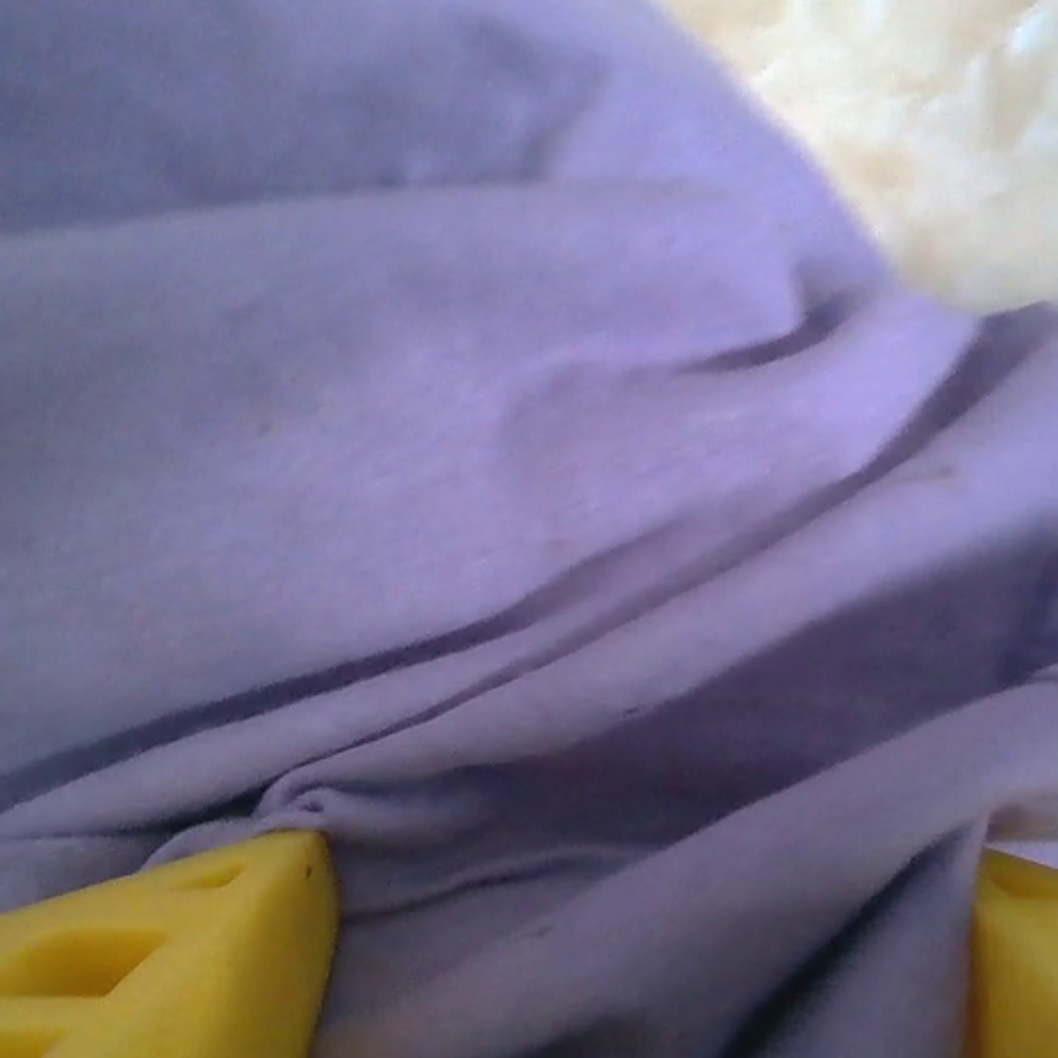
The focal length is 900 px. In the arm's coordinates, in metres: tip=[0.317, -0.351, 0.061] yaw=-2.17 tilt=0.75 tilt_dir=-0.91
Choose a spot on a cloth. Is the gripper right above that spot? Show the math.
Cloth: pixel (438, 461)
Where the gripper would land: (617, 882)
Offset right in the picture ≈ -0.021 m
Offset up in the picture ≈ 0.044 m
Picture right, in the arm's axes = (cos(yaw), sin(yaw)) = (cos(-2.17), sin(-2.17)) = (-0.564, -0.826)
Picture up, in the arm's axes = (-sin(yaw), cos(yaw)) = (0.826, -0.564)
Move = offset right * picture right + offset up * picture up = -0.021 * (-0.564, -0.826) + 0.044 * (0.826, -0.564) = (0.048, -0.007) m
Target = tip + move = (0.317, -0.351) + (0.048, -0.007) = (0.365, -0.358) m
Length of the move = sqrt(0.048^2 + (-0.007)^2) = 0.049 m
Lined up (within 0.02 m)? 0.049 >= 0.02, so no
